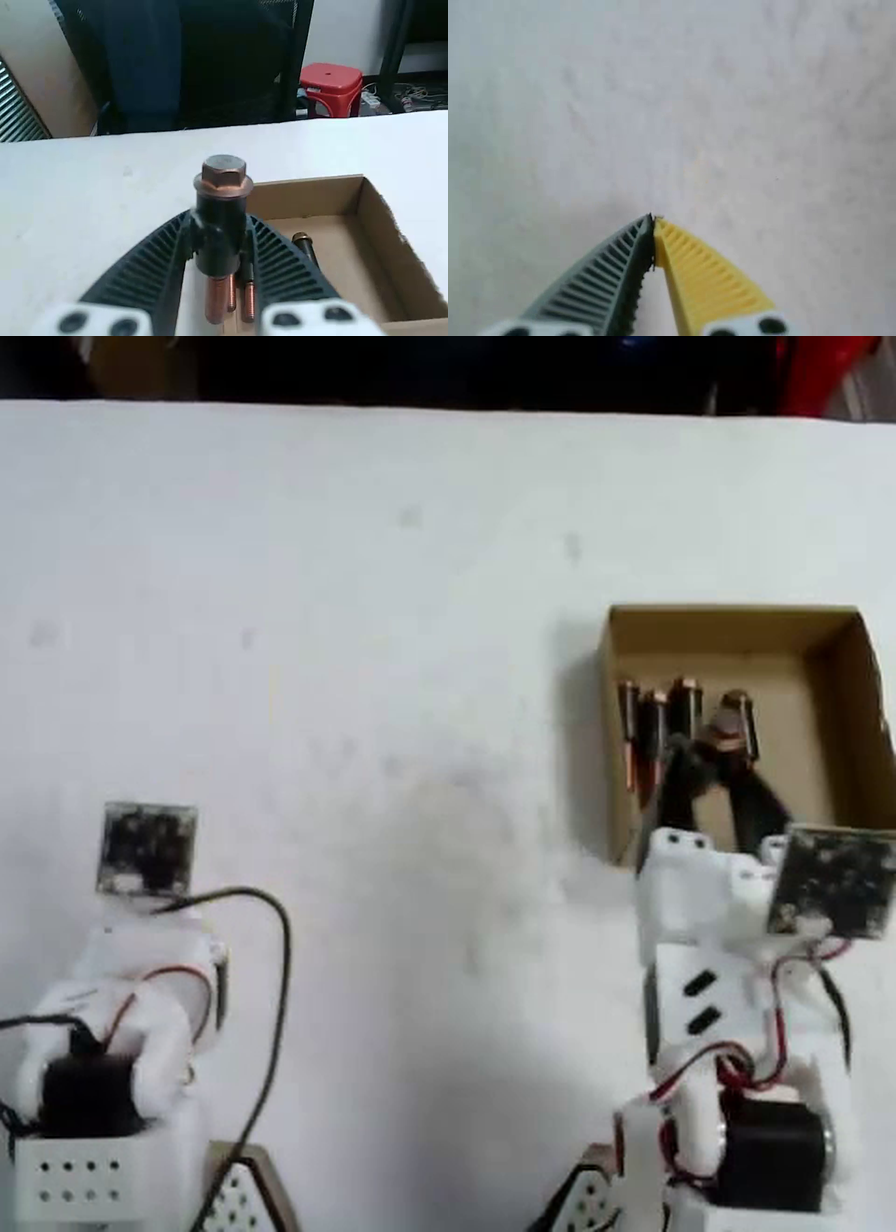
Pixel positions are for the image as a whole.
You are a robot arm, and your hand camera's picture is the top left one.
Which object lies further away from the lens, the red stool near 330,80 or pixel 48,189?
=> the red stool near 330,80
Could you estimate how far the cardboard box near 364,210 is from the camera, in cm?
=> 31 centimetres
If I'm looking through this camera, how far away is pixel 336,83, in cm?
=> 115 centimetres
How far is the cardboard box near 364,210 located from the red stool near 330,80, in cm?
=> 98 centimetres
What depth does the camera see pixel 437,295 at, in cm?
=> 21 centimetres
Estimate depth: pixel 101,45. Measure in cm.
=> 49 centimetres
